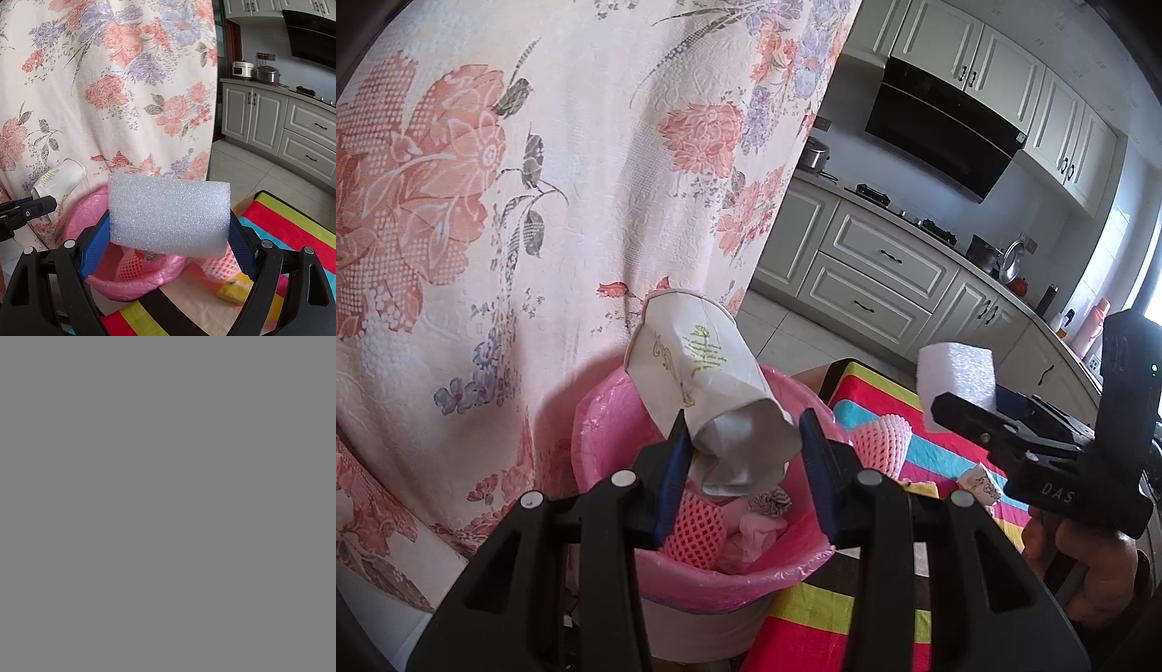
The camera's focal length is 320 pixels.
1. closer to camera: the crumpled paper cup located at (703, 383) or the pink-lined trash bin located at (604, 413)?
The crumpled paper cup
2. Now find how far the pink-lined trash bin located at (604, 413) is from the crumpled paper cup located at (703, 383). Answer in millimeters. Roughly is fine.
165 mm
3. Depth ordering question: the point at (904, 361) in front of the point at (604, 153) relative to the camera?
No
4. Quick one: depth of the point at (808, 311)? Answer in millimeters. Roughly is fine.
1863 mm
5. Compare the depth of the point at (682, 298) and the point at (799, 467); which is closer to the camera?
The point at (682, 298)
6. What is the true 3D distance from the point at (799, 467) to the point at (509, 223)? Answer in millimeters. Roughly is fine.
347 mm
7. Find the real distance, not the image one, between the point at (604, 153) and the point at (682, 298). Answer in millimeters. Roughly is fine.
116 mm
8. How far off is the point at (509, 223) from whoever took this picture? Answer in millimeters. Roughly is fine.
114 mm
